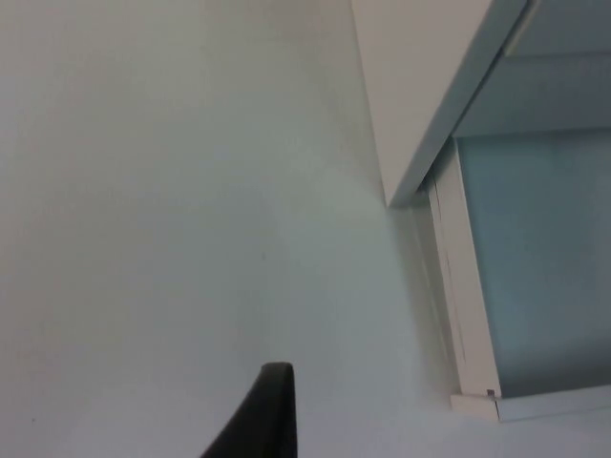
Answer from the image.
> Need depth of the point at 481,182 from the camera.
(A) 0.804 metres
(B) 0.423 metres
B
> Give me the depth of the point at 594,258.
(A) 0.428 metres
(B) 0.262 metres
A
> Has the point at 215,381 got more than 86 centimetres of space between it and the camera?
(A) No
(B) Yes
A
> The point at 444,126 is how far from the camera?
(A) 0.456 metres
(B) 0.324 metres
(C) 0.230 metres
B
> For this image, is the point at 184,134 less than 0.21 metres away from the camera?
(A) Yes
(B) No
B
